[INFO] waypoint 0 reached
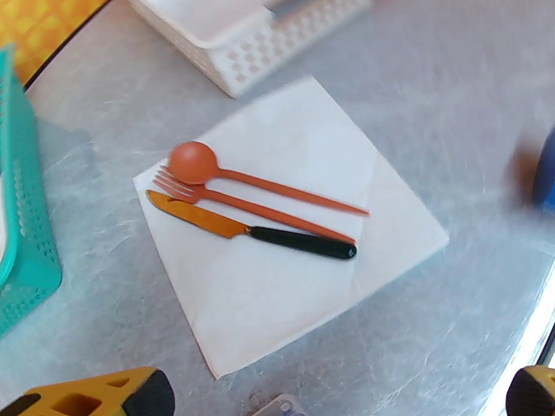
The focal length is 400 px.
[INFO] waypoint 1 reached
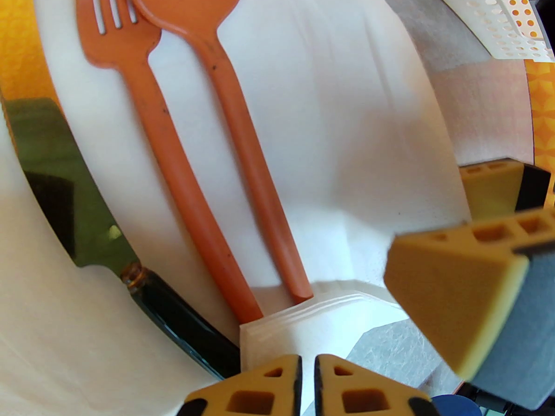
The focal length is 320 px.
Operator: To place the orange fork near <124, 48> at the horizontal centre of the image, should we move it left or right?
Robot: right
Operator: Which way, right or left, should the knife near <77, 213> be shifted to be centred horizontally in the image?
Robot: right
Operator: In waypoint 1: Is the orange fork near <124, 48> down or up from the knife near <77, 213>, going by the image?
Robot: up
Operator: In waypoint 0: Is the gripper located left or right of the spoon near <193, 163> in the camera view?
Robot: right
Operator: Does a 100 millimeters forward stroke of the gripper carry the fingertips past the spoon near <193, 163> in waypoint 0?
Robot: no
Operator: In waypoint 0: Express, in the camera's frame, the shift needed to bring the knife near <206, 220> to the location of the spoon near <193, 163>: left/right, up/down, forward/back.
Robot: left by 15 millimeters; up by 46 millimeters; forward by 11 millimeters
